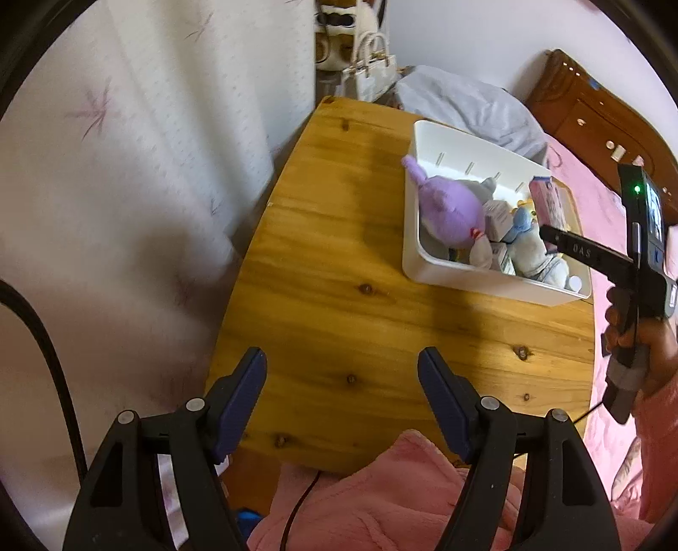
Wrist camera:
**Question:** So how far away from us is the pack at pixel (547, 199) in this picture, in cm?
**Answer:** around 20.7cm

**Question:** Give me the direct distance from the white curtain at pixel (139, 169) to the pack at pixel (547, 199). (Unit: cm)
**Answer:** around 41.4cm

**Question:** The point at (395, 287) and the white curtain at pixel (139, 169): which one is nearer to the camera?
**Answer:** the white curtain at pixel (139, 169)

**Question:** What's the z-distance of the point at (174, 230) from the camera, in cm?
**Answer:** around 27.8cm

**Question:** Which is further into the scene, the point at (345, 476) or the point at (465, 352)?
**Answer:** the point at (465, 352)

